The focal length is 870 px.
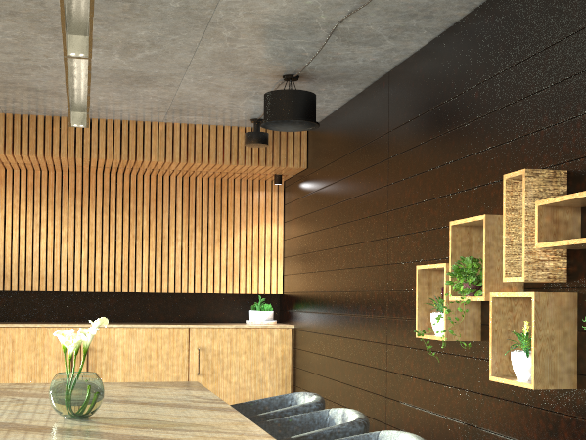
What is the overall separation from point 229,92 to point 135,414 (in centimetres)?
407

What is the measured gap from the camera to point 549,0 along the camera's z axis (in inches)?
192

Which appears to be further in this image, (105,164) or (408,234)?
(105,164)

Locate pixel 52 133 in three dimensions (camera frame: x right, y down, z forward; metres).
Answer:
(-2.64, -0.94, 9.54)

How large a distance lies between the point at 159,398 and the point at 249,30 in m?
2.67

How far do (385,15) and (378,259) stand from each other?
2.27m

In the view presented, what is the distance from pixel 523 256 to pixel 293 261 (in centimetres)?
603

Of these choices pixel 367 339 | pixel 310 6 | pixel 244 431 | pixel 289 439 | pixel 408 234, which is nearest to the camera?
pixel 244 431

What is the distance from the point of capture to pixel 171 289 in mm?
10526

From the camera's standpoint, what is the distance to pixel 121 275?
34.8 ft

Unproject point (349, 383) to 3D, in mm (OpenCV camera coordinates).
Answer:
(533, 1538, 8071)

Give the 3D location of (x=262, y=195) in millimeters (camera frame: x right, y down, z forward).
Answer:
(-381, -308, 10903)

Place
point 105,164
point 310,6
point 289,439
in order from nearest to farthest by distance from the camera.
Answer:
point 289,439 < point 310,6 < point 105,164

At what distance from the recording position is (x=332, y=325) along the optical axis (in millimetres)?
8708

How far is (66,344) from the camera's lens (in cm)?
457

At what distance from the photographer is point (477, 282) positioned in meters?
5.06

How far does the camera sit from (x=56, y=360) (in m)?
9.56

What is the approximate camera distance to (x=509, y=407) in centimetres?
507

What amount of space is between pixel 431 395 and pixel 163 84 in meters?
3.69

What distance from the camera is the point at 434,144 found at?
634 cm

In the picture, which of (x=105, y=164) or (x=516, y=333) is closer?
(x=516, y=333)

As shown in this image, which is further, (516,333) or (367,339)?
(367,339)

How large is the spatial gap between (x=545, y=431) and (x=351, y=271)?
143 inches
